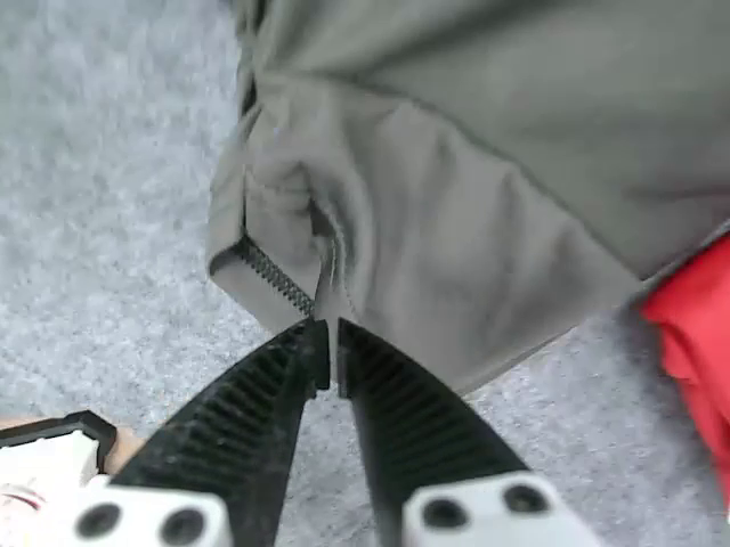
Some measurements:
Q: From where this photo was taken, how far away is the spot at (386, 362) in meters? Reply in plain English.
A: I'd estimate 0.115 m.
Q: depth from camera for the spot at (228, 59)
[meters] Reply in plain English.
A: Depth: 0.148 m.
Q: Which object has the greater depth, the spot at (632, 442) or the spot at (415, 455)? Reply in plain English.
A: The spot at (632, 442) is further away.
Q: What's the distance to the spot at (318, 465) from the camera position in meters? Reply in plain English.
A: 0.207 m from the camera.
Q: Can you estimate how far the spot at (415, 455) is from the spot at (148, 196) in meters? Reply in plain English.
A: Around 0.119 m, point to point.
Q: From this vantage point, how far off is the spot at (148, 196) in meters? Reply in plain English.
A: The depth is 0.163 m.
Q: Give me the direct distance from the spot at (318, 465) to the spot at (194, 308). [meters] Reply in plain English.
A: Estimated: 0.082 m.
